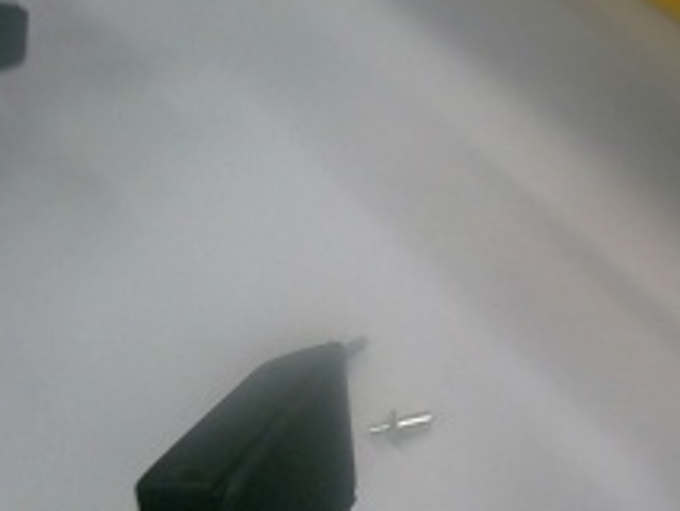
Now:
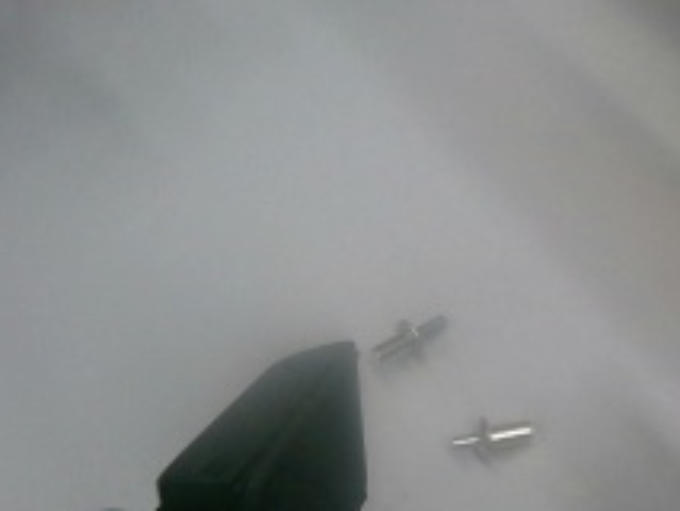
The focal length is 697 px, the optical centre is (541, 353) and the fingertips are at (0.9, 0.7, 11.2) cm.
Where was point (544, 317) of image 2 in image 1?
[442, 331]
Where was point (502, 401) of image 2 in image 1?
[409, 394]
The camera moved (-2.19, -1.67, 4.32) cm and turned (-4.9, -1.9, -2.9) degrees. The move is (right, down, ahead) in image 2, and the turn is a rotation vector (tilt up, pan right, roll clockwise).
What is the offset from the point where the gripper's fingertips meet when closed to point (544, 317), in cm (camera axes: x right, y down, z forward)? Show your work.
In image 1: (442, 331)
Lens distortion: small
Corrected for the turn = (442, 331) rotated by (4.9, 1.9, 2.9) degrees = (468, 267)
Parallax in x = 468 - 544 = -76 px
Pixels from centre = 468 - 541 = -73 px
Depth = (focal length * move right - pixels from centre * move ahead) / parallax = (697 * (-2.19) - (-73) * 4.32) / (-76) = (-1526.43 - (-315.36)) / (-76) = -1211.07 / (-76) = 15.9 cm
Right of the camera = (x - centre x) * depth / focal length = (544 - 541) * 15.9 / 697 = 0.1 cm
Down from the camera = (y - centre y) * depth / focal length = (317 - 353) * 15.9 / 697 = -0.8 cm
From the fingertips = (right, down, depth) - fingertips = (0.1, -0.8, 15.9) - (0.9, 0.7, 11.2) = (-0.8, -1.5, 4.7) cm
If I closed now, would that point be between the fingertips? no
